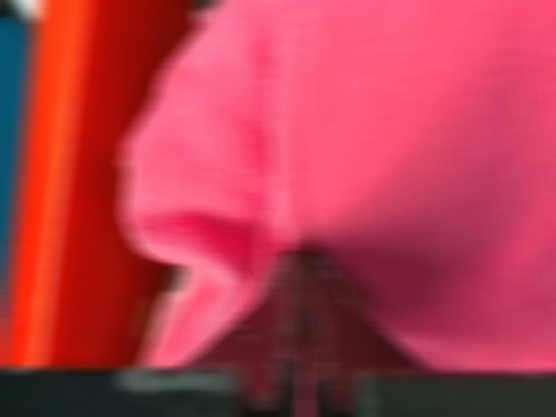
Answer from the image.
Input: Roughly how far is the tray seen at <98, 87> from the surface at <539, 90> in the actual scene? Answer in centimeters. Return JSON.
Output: {"result_cm": 9.0}
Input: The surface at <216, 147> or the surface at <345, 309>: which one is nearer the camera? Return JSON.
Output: {"result": "surface at <345, 309>"}
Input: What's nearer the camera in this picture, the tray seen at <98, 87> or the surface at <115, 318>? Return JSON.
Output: {"result": "tray seen at <98, 87>"}
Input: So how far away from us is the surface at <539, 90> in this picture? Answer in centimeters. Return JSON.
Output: {"result_cm": 10.7}
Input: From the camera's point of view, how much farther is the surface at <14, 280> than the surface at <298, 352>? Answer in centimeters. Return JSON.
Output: {"result_cm": 5.7}
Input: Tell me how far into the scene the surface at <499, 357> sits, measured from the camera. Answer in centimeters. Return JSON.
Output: {"result_cm": 13.4}
